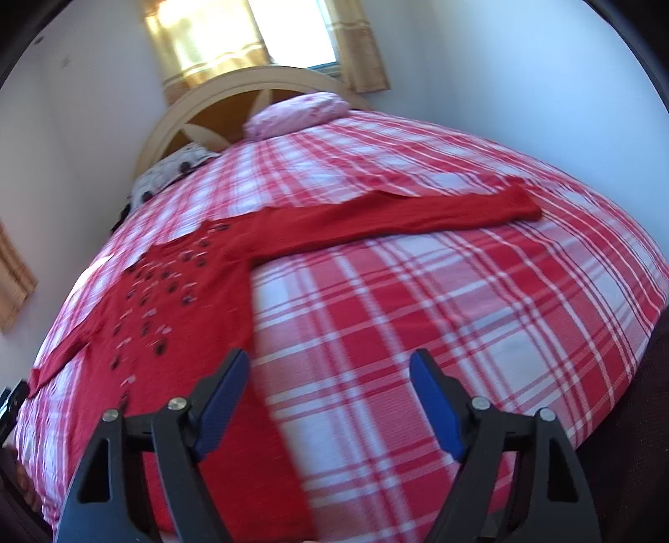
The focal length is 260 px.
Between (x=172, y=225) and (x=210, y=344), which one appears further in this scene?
(x=172, y=225)

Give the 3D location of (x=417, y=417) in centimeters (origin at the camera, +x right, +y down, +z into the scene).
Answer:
(6.3, 9.1, 15.3)

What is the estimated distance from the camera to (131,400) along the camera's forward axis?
0.210 meters

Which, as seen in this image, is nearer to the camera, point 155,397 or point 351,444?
point 351,444

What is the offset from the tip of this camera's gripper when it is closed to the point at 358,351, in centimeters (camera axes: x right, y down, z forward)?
(2.4, 1.6, 6.9)

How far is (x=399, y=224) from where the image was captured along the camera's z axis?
0.291m

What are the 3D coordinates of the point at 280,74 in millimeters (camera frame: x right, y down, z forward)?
(-316, -1437, 1282)

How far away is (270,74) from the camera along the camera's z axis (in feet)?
4.156

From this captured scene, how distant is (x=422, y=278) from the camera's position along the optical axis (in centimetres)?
22.9

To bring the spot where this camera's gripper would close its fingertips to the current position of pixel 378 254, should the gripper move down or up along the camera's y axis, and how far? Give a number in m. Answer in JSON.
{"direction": "up", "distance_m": 0.070}

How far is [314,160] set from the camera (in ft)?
2.130

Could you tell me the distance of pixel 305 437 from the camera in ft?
0.529

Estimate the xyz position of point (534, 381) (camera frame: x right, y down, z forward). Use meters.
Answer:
(0.156, 0.072, 0.135)

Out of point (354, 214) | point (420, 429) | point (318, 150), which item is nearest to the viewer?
point (420, 429)

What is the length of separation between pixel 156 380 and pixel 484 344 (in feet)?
1.062

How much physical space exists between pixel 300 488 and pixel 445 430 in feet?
0.410

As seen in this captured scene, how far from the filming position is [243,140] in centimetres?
151.0

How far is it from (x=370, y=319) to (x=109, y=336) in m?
0.416

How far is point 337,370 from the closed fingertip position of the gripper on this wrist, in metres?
0.069

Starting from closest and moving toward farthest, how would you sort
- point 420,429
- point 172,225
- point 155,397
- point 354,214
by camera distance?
point 420,429
point 155,397
point 354,214
point 172,225

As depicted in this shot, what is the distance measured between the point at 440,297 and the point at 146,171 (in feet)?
5.502

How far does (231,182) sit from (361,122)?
2.265 ft

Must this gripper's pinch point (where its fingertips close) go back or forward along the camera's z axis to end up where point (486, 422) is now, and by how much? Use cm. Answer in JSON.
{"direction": "back", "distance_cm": 7.2}

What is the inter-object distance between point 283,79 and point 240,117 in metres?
0.402

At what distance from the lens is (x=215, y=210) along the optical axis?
0.562 m

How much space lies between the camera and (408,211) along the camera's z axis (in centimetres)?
31.6

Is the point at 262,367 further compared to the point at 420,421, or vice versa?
the point at 262,367
